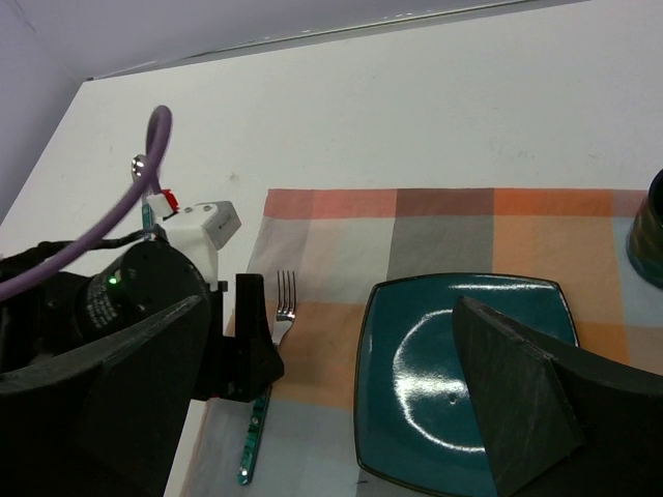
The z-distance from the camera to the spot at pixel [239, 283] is 33 cm.
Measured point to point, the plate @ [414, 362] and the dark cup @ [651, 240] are 21 cm apart.
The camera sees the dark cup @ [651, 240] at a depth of 31 cm.
